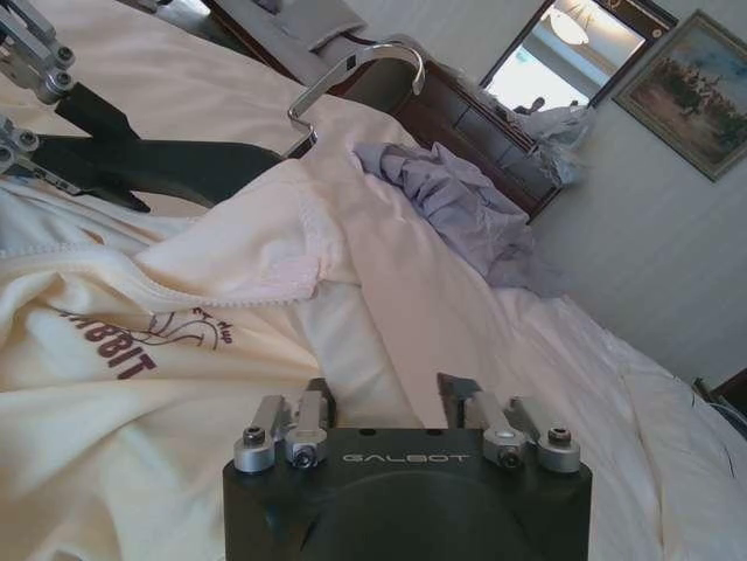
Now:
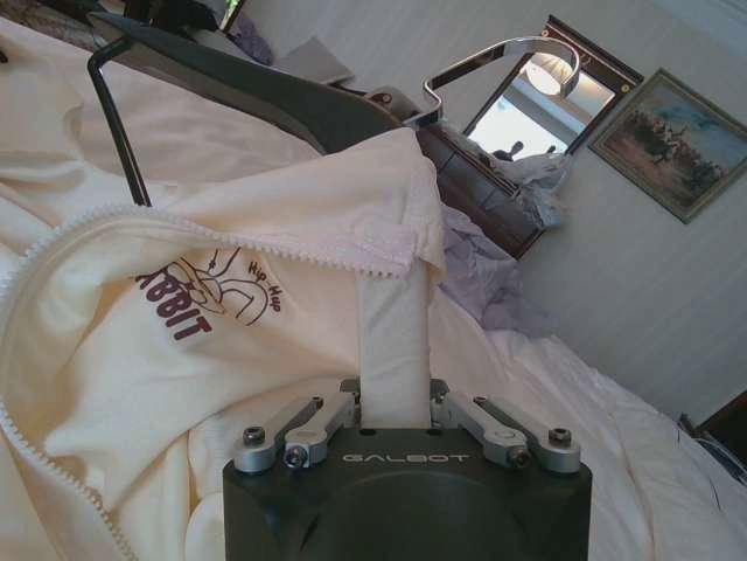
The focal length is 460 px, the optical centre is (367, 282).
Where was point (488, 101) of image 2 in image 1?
[506, 50]
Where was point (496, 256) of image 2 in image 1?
[507, 210]
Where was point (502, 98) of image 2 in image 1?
[521, 48]
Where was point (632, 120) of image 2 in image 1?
[661, 70]
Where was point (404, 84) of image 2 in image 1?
[419, 32]
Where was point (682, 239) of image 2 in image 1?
[708, 197]
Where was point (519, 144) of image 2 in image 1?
[541, 100]
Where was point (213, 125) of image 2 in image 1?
[198, 63]
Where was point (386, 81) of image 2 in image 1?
[400, 28]
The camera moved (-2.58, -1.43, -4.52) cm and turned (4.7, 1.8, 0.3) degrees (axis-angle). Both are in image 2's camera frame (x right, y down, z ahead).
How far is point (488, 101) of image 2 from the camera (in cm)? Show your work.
In image 1: (506, 50)
Lens distortion: small
With the camera's turn undone = (506, 50) rotated by (-4.7, -1.8, -0.3) degrees = (485, 97)
Shift in y = 97 - 101 = -4 px, too small to triangulate
Depth by eye ~ 311.5 cm
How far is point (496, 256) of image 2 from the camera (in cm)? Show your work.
In image 1: (507, 210)
Lens distortion: small
With the camera's turn undone = (507, 210) rotated by (-4.7, -1.8, -0.3) degrees = (490, 248)
Shift in y = 248 - 256 = -8 px, too small to triangulate
Depth by eye ~ 112.5 cm
